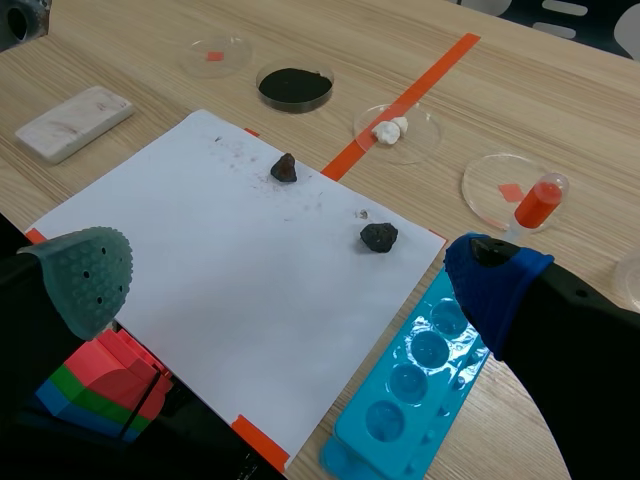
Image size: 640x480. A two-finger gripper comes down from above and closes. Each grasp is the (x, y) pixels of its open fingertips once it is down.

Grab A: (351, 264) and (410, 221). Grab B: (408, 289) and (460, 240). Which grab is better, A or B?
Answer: A

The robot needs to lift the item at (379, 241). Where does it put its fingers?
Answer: [[376, 221], [379, 261]]

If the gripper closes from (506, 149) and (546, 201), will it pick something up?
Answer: No

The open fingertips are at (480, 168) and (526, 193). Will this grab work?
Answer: No

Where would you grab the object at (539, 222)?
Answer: [[507, 199], [558, 228]]

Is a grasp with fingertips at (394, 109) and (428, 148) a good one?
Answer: No

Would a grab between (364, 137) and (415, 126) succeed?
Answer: Yes

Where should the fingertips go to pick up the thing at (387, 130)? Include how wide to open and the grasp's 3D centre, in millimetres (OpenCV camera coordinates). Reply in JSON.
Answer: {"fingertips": [[370, 117], [410, 153]], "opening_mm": 65, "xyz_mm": [66, -106, 404]}

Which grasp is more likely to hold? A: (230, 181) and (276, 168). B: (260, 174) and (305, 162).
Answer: B

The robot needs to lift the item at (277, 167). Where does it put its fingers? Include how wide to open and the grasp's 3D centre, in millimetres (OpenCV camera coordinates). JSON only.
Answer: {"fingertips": [[275, 152], [297, 194]], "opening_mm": 59, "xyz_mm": [-38, -62, 374]}

